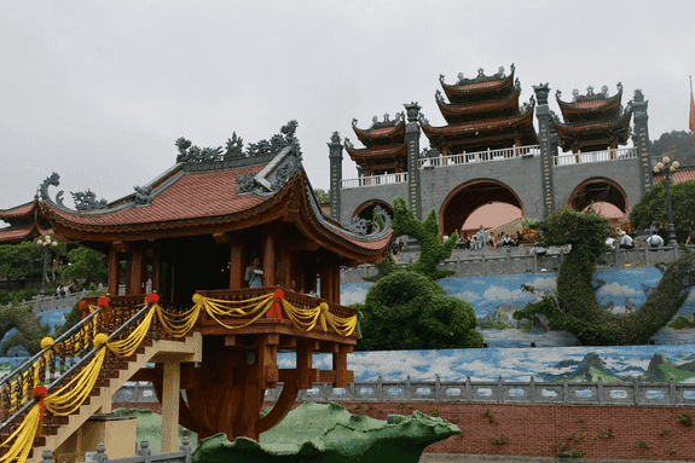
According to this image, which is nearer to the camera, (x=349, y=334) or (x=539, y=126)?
(x=349, y=334)

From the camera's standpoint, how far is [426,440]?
42.9ft

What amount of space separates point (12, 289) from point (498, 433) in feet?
113

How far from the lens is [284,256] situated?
13.2m

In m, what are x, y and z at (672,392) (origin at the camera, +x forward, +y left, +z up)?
(20.41, -9.11, -4.51)

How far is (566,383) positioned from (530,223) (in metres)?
17.5

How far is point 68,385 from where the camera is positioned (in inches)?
383

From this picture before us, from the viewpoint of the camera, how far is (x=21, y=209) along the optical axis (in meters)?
49.1

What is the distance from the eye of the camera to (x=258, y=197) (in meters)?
12.6

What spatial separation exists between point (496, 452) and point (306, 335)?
11.1m

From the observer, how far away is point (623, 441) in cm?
2051

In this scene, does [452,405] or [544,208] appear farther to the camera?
[544,208]

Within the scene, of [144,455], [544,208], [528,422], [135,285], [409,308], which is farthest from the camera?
[544,208]

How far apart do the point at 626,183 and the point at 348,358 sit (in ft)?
73.0

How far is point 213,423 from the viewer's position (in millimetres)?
13488

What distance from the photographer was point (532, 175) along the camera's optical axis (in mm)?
41908

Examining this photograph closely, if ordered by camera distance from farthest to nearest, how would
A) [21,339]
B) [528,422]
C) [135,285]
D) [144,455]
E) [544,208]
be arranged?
[544,208] → [21,339] → [528,422] → [135,285] → [144,455]

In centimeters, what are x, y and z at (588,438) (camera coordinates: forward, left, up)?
(2075, -689, -593)

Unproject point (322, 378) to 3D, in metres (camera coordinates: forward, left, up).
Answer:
(15.04, 0.54, -3.12)

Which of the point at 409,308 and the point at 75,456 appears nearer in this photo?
the point at 75,456

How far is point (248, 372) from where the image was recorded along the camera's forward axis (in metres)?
13.5

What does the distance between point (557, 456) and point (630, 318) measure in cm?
698

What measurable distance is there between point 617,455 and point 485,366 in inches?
208
